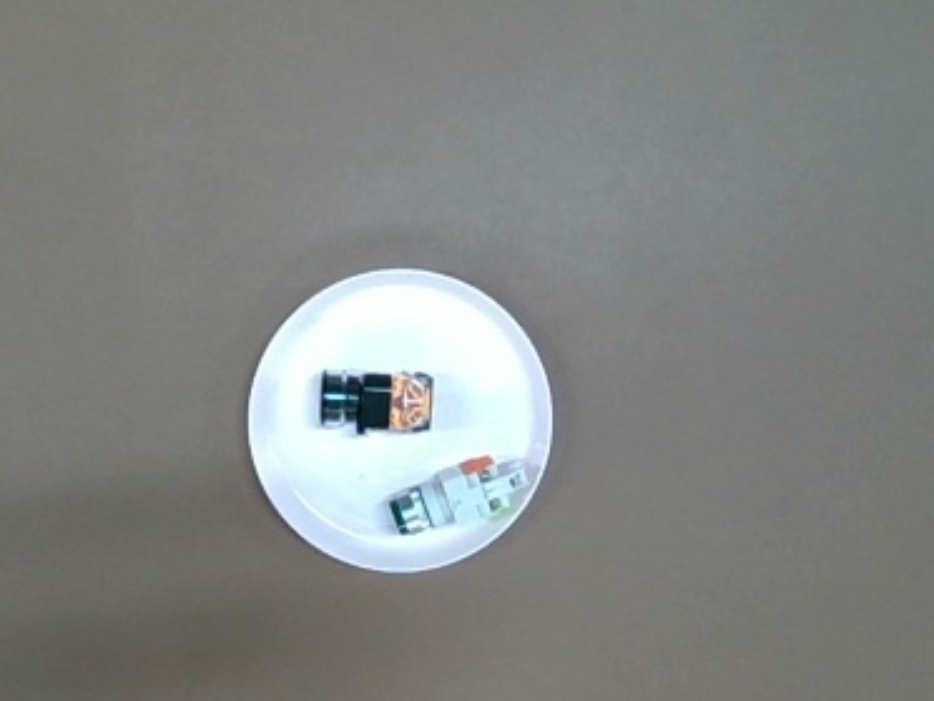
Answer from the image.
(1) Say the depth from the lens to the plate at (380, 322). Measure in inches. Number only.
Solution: 23.5
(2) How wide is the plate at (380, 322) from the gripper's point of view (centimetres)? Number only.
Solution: 18.5
